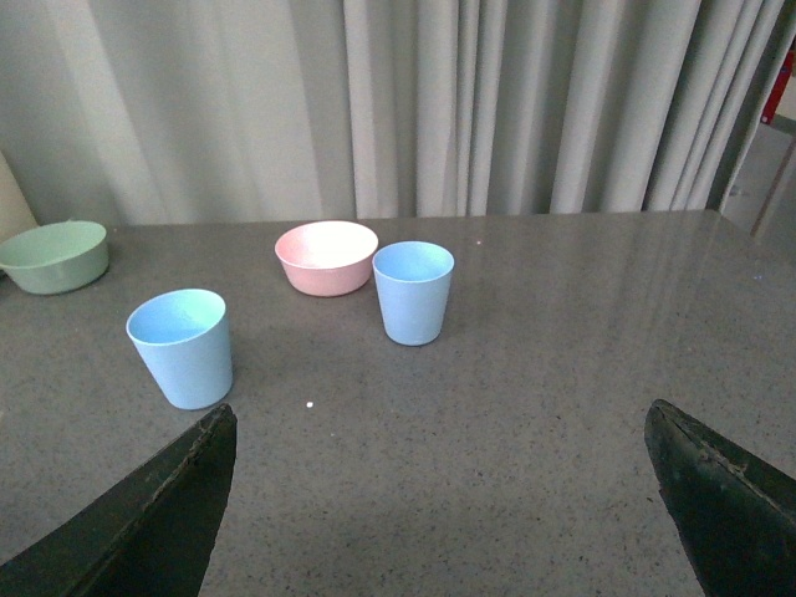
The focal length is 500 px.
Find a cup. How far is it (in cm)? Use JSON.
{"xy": [187, 378], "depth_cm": 39.8}
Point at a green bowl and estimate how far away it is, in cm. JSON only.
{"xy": [42, 260], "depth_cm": 61.6}
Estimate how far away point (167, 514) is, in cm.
7.4
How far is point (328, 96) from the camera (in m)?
0.659
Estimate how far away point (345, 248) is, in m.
0.628
